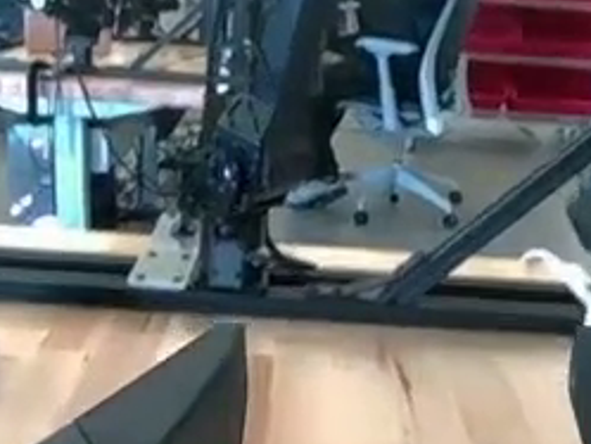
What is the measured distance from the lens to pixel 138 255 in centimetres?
69.4

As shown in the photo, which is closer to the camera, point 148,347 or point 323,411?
point 323,411

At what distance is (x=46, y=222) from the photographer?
226.4cm

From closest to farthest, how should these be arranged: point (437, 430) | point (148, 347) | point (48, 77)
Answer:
point (437, 430)
point (148, 347)
point (48, 77)

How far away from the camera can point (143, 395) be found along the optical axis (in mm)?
82

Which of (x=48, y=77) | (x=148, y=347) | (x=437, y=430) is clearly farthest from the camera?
(x=48, y=77)

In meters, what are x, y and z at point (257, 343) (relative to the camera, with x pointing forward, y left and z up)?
(0.598, 0.029, -0.094)

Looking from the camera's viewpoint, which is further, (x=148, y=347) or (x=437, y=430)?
(x=148, y=347)

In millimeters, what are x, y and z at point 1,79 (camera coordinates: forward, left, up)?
(2039, 765, 372)

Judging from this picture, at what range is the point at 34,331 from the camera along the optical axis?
59.7 cm

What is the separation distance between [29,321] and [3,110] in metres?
1.620

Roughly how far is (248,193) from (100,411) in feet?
1.770

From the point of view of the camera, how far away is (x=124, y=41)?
2553 millimetres

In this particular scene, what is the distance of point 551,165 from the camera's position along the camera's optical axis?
594 mm

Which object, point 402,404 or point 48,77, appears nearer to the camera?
point 402,404

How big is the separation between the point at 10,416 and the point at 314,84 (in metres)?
0.316

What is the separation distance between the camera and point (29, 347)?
1.880 feet

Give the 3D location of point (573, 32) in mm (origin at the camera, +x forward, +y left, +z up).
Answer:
(3804, -1401, 957)

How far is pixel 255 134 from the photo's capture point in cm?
59.3

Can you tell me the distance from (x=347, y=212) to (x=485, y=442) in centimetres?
286.6

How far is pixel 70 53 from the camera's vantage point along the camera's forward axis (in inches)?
83.37

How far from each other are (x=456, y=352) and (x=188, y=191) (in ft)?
0.829

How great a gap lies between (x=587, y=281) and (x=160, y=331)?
1.240 feet
